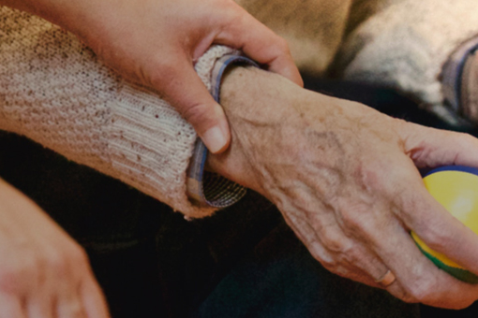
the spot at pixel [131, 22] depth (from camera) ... 36.5 centimeters.
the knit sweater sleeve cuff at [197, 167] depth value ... 38.5 centimeters.
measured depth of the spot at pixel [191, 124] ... 37.9 centimeters.
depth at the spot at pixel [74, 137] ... 40.4 centimeters.
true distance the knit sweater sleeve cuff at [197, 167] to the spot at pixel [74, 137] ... 8.0 centimeters.
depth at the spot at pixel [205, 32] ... 37.4 centimeters.
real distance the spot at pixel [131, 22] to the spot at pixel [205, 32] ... 4.0 centimeters.
